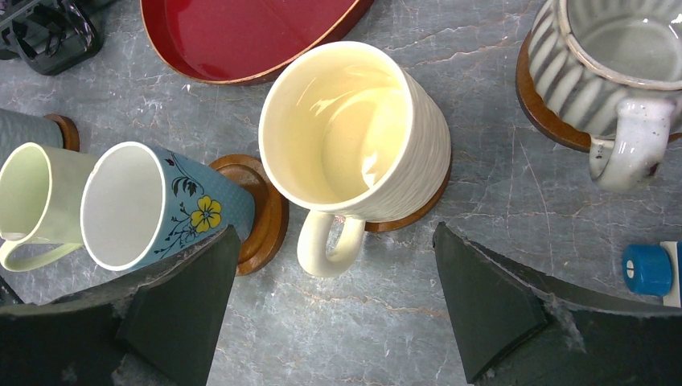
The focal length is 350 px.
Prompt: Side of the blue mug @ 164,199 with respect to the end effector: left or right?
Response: left

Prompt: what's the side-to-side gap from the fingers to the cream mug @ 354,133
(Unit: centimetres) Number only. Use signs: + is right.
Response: 1.3

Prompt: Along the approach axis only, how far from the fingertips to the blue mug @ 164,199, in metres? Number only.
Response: 0.042

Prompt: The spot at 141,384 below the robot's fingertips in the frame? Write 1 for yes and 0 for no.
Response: 1

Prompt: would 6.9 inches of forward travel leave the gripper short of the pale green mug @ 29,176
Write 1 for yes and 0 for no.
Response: 0

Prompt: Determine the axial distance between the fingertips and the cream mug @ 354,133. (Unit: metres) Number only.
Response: 0.118

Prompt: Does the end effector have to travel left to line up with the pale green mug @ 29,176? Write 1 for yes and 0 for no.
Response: 1

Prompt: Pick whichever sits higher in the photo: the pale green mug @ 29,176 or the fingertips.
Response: the pale green mug @ 29,176

